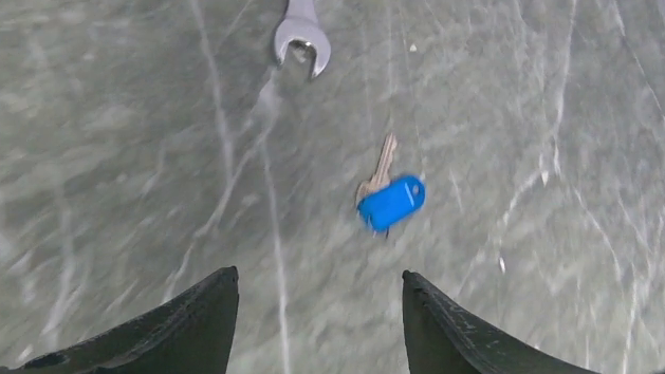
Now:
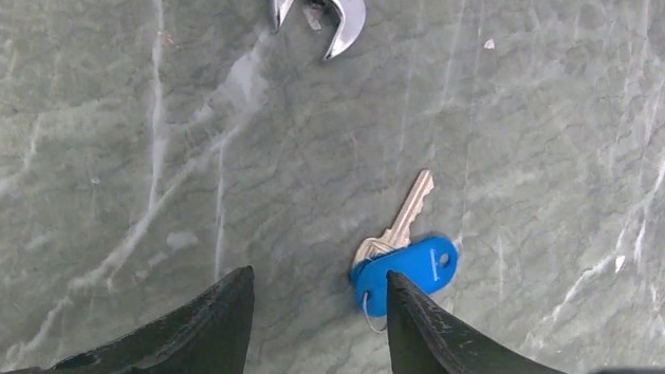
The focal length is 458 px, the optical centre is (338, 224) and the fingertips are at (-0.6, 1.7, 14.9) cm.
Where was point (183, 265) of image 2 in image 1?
[254, 215]
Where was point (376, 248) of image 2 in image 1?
[369, 190]
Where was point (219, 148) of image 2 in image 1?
[261, 142]
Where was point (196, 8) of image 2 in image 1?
[233, 64]
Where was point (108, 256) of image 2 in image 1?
[211, 215]
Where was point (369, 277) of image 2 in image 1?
[369, 206]
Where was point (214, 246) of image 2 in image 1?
[270, 201]
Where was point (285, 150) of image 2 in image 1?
[300, 136]
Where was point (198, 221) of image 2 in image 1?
[257, 187]
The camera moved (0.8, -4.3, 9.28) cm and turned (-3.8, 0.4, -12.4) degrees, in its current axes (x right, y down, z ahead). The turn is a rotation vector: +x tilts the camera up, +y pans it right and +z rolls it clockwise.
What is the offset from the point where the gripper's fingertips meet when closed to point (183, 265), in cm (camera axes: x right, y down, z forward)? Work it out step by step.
Same point in image 1: (254, 215)
Lens distortion: small
With the camera's turn undone = (254, 215) rotated by (3.8, -0.4, 12.4) degrees = (258, 166)
Shift in y = 166 - 265 = -99 px
Pixels from centre = 166 - 224 = -58 px
Depth = (focal length × move down - pixels from centre × move ahead) / shift = (458 × (-4.3) - (-58) × 9.28) / (-99) = (-1969.4 - (-538.24)) / (-99) = -1431.16 / (-99) = 14.5 cm
Right of the camera = (x - centre x) × depth / focal length = (183 - 338) × 14.5 / 458 = -4.9 cm
Down from the camera = (y - centre y) × depth / focal length = (265 - 224) × 14.5 / 458 = 1.3 cm
Offset = (right, down, depth) - fingertips = (-4.9, 1.3, 14.5) - (-0.6, 1.7, 14.9) = (-4.3, -0.4, -0.4) cm
Between the fingers? maybe
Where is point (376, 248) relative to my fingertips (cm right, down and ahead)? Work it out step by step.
Same point in image 1: (369, 190)
Lens distortion: small
With the camera's turn undone = (369, 190) rotated by (3.8, -0.4, 12.4) degrees = (376, 167)
Shift in y = 167 - 248 = -81 px
Pixels from centre = 167 - 224 = -57 px
Depth = (focal length × move down - pixels from centre × move ahead) / shift = (458 × (-4.3) - (-57) × 9.28) / (-81) = (-1969.4 - (-528.96)) / (-81) = -1440.44 / (-81) = 17.8 cm
Right of the camera = (x - centre x) × depth / focal length = (376 - 338) × 17.8 / 458 = 1.5 cm
Down from the camera = (y - centre y) × depth / focal length = (248 - 224) × 17.8 / 458 = 0.9 cm
Offset = (right, down, depth) - fingertips = (1.5, 0.9, 17.8) - (-0.6, 1.7, 14.9) = (2.1, -0.8, 2.9) cm
Between the fingers? no
